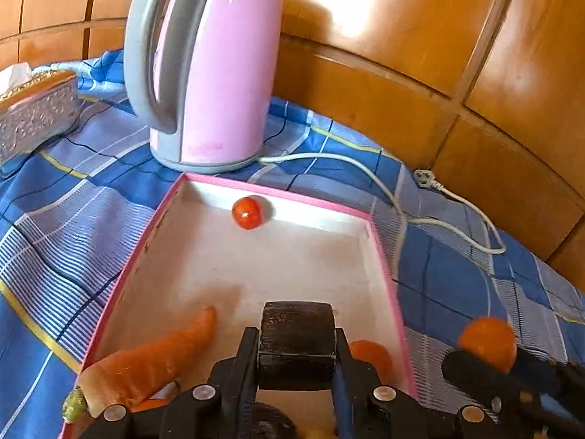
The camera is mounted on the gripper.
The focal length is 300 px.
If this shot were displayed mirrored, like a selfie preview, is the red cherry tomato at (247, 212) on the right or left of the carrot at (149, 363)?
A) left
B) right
A) left
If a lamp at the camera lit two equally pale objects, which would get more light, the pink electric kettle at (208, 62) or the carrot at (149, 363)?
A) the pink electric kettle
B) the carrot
B) the carrot
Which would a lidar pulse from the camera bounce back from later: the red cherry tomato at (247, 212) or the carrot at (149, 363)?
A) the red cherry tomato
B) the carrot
A) the red cherry tomato
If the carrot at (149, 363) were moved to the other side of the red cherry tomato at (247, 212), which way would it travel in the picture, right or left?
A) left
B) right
B) right
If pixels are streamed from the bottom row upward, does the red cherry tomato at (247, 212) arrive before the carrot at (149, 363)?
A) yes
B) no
B) no
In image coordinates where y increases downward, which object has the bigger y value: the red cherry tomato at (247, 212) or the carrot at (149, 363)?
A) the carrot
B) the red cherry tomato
A) the carrot
